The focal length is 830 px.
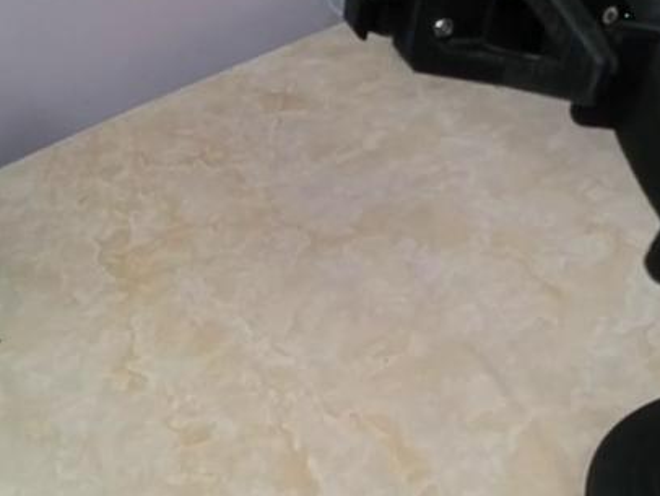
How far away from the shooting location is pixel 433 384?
44.3 cm

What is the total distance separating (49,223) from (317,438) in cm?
32.4

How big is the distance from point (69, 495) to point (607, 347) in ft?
1.004

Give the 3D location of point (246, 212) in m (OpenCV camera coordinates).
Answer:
(-0.060, -0.026, 0.593)

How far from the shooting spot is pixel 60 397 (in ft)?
1.641

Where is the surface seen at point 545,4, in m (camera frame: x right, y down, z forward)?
(0.060, -0.068, 0.221)

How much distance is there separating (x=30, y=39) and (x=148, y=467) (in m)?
0.453

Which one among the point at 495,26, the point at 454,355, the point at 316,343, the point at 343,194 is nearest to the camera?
the point at 495,26

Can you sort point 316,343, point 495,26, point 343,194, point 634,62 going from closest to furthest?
point 634,62, point 495,26, point 316,343, point 343,194

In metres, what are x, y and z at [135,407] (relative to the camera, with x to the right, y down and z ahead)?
(-0.114, 0.094, 0.480)

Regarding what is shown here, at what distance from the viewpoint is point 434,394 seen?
43.8 cm

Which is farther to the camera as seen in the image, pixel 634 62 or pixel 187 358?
pixel 187 358

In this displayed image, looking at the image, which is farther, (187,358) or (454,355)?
(187,358)

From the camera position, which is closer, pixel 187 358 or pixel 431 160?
pixel 187 358

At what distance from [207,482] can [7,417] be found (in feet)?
0.503

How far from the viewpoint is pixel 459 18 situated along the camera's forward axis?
10.10 inches

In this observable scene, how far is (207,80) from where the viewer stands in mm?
756

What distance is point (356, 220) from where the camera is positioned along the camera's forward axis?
558 millimetres

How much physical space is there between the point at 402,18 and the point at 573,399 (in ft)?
0.763

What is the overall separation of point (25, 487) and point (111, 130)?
0.367 metres

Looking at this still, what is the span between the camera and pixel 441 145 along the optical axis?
1.961 feet

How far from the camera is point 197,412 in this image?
18.37 inches

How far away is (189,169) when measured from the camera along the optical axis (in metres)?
0.652
